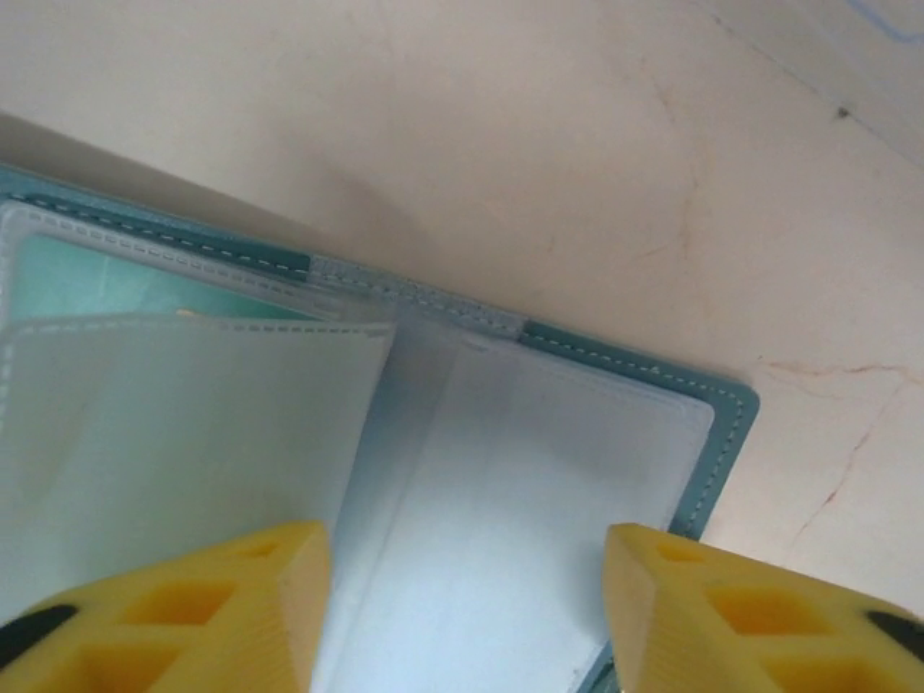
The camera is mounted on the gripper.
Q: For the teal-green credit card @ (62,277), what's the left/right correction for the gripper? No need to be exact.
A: 0.07 m to the left, approximately.
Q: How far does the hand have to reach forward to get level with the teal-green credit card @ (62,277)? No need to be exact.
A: 0.02 m in the pointing direction.
